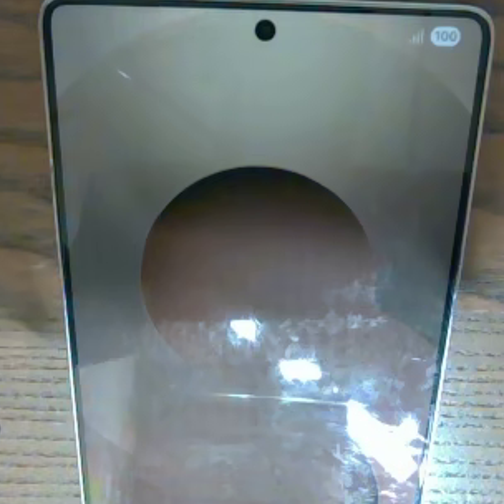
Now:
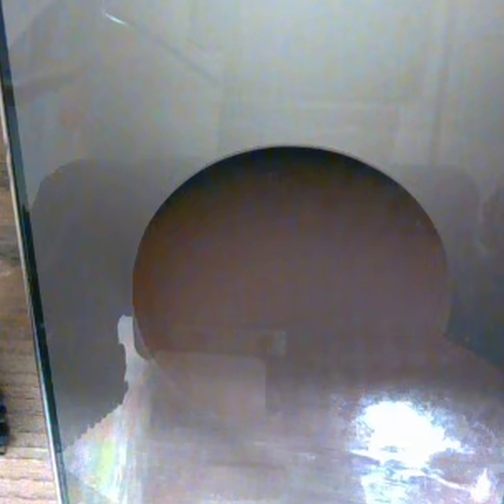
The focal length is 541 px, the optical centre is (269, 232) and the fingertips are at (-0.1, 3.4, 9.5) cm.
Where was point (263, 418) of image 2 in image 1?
[238, 374]
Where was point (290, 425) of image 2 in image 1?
[260, 379]
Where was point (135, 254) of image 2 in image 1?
[142, 247]
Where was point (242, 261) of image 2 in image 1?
[222, 253]
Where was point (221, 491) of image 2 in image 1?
[207, 437]
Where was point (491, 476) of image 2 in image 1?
[415, 418]
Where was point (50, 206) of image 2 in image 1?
[81, 211]
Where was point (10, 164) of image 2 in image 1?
[54, 182]
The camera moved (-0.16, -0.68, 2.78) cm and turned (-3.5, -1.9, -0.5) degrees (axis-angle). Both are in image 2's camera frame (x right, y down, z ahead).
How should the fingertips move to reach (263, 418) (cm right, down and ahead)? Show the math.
In image 1: (238, 374)
Lens distortion: small
Corrected for the turn = (238, 374) rotated by (3.5, 1.9, 0.5) degrees = (255, 339)
Disparity in y = 339 - 418 = -79 px
Pixels from centre = 339 - 232 = 107 px
Depth = (focal length · move down - pixels from centre · move ahead) / disparity = (541 · (-0.68) - 107 · 2.78) / (-79) = (-367.88 - 297.46) / (-79) = -665.34 / (-79) = 8.4 cm
Right of the camera = (x - centre x) · depth / focal length = (263 - 269) · 8.4 / 541 = -0.1 cm
Down from the camera = (y - centre y) · depth / focal length = (418 - 232) · 8.4 / 541 = 2.9 cm
Offset = (right, down, depth) - fingertips = (-0.1, 2.9, 8.4) - (-0.1, 3.4, 9.5) = (0.0, -0.5, -1.1) cm
If I closed now, would that point be between the fingertips? yes
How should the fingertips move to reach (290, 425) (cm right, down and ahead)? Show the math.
In image 1: (260, 379)
Lens distortion: small
Corrected for the turn = (260, 379) rotated by (3.5, 1.9, 0.5) degrees = (277, 344)
Disparity in y = 344 - 425 = -81 px
Pixels from centre = 344 - 232 = 112 px
Depth = (focal length · move down - pixels from centre · move ahead) / disparity = (541 · (-0.68) - 112 · 2.78) / (-81) = (-367.88 - 311.36) / (-81) = -679.24 / (-81) = 8.4 cm
Right of the camera = (x - centre x) · depth / focal length = (290 - 269) · 8.4 / 541 = 0.3 cm
Down from the camera = (y - centre y) · depth / focal length = (425 - 232) · 8.4 / 541 = 3.0 cm
Offset = (right, down, depth) - fingertips = (0.3, 3.0, 8.4) - (-0.1, 3.4, 9.5) = (0.4, -0.4, -1.1) cm
If I closed now, would that point be between the fingertips? yes
